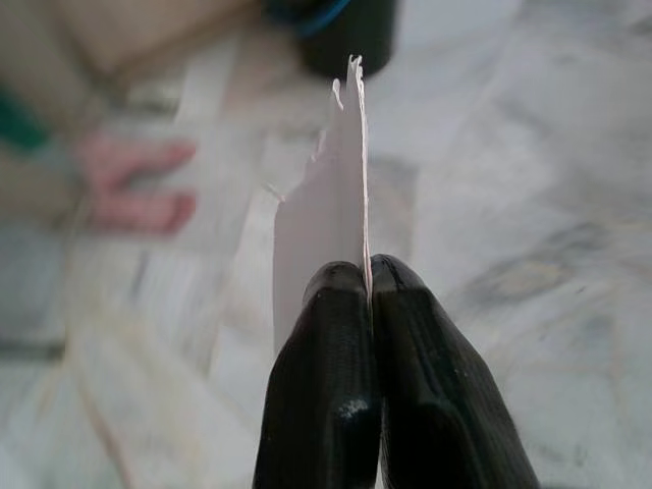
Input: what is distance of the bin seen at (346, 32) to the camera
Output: about 77.6 centimetres
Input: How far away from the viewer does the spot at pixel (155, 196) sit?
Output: about 86.6 centimetres
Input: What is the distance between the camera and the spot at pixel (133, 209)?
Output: about 85.8 centimetres
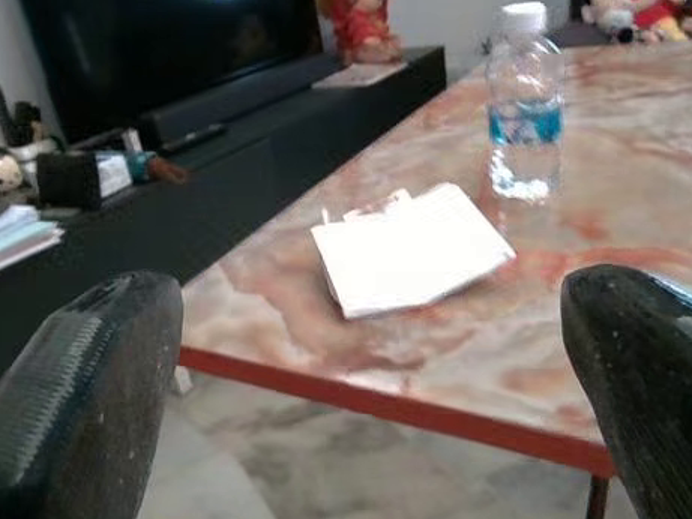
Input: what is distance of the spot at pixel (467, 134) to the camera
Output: about 66.8 centimetres
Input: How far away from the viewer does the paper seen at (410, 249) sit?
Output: about 40.1 centimetres
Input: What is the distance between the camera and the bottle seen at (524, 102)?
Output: about 45.0 centimetres
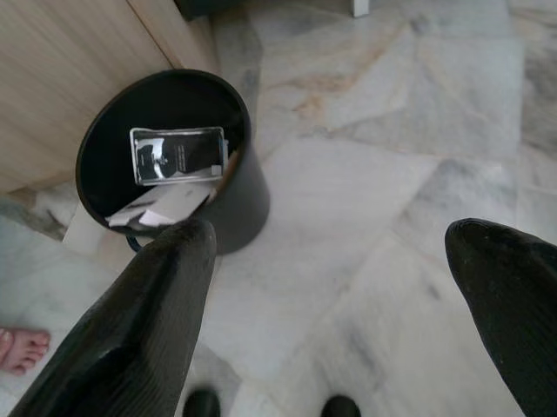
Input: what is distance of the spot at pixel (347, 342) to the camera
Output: about 67.8 centimetres
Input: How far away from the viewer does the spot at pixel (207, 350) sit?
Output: about 71.8 centimetres
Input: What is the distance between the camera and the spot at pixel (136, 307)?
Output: about 6.1 centimetres
